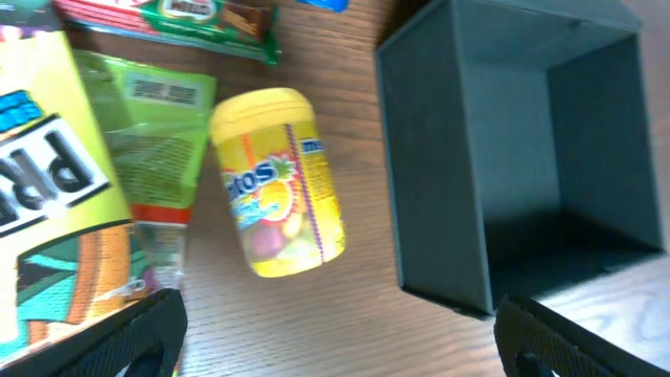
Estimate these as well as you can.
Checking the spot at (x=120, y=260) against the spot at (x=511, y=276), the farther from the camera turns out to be the spot at (x=511, y=276).
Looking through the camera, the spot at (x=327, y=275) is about 232 millimetres away.
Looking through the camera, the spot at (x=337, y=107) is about 243 millimetres away.
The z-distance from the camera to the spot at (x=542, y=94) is 335 millimetres.
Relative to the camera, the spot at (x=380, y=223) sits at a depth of 252 millimetres.
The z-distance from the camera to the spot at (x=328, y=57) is 242 millimetres.
